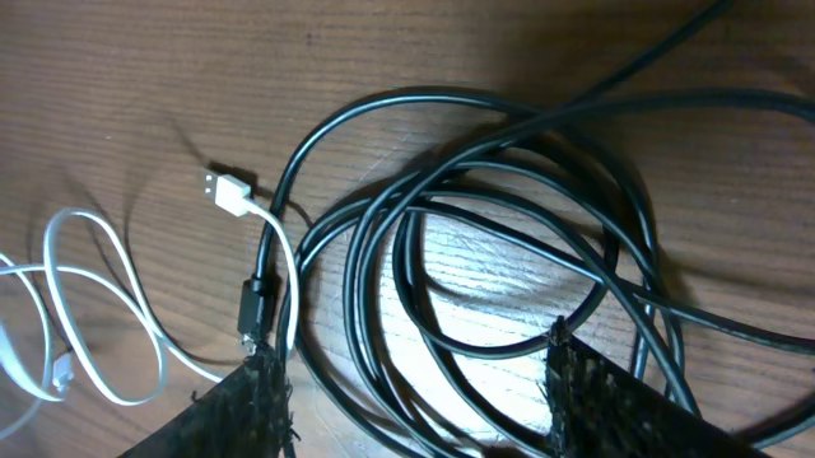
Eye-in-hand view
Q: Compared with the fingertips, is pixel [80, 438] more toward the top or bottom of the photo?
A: bottom
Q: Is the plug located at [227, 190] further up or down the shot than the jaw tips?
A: up
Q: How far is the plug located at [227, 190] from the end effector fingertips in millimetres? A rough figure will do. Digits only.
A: 123
